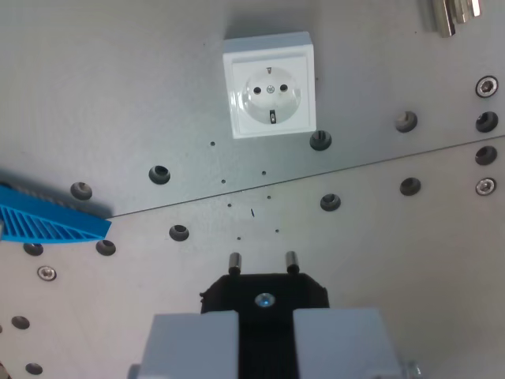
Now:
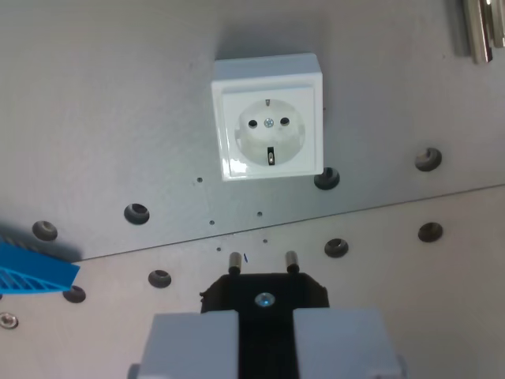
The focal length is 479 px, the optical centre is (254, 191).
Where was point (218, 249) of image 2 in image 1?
[229, 205]
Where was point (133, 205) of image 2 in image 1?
[156, 167]
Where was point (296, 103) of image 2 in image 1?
[292, 70]
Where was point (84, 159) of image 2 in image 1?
[115, 127]
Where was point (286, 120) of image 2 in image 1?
[285, 86]
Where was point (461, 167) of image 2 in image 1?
[434, 128]
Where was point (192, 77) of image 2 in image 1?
[206, 54]
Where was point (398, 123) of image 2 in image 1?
[379, 90]
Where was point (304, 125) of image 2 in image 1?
[300, 88]
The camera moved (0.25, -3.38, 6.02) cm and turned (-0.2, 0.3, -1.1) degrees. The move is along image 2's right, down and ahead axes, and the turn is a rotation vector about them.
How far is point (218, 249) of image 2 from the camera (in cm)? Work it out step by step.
In image 1: (229, 205)
Lens distortion: small
Without the rotation = (229, 205) rotated by (0.2, -0.3, 1.1) degrees = (226, 203)
Shift in y = 203 - 249 = -46 px
Pixels from centre = 203 - 191 = 12 px
Depth = (focal length × move down - pixels from centre × move ahead) / shift = (479 × (-3.38) - 12 × 6.02) / (-46) = (-1619.02 - 72.24) / (-46) = -1691.26 / (-46) = 36.8 cm
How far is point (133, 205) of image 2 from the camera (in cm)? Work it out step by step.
In image 1: (156, 167)
Lens distortion: small
Without the rotation = (156, 167) rotated by (0.2, -0.3, 1.1) degrees = (154, 163)
Shift in y = 163 - 205 = -42 px
Pixels from centre = 163 - 191 = -28 px
Depth = (focal length × move down - pixels from centre × move ahead) / shift = (479 × (-3.38) - (-28) × 6.02) / (-42) = (-1619.02 - (-168.56)) / (-42) = -1450.46 / (-42) = 34.5 cm
